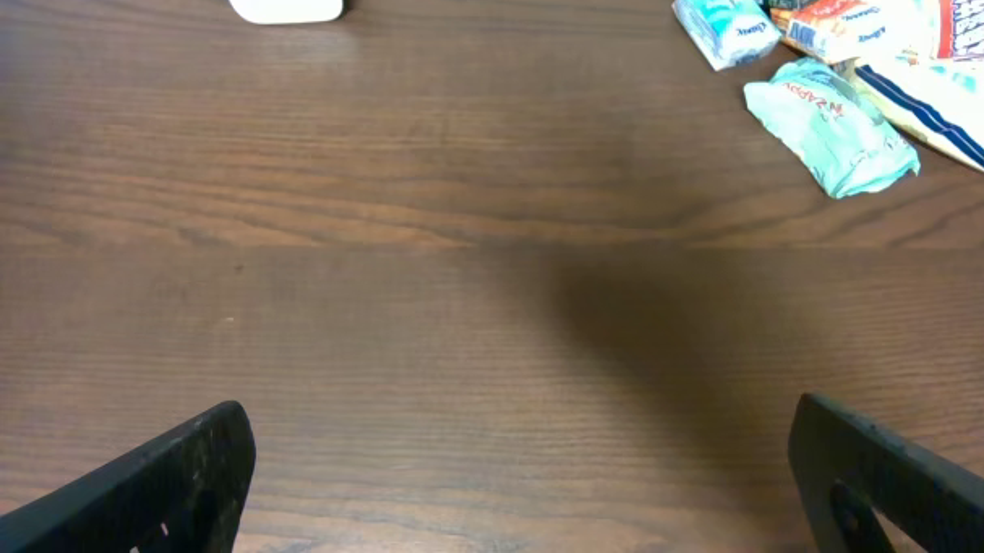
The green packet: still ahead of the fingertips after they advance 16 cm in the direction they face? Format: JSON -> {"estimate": true}
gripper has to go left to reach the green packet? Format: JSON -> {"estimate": false}
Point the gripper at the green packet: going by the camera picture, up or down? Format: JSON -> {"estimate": "up"}
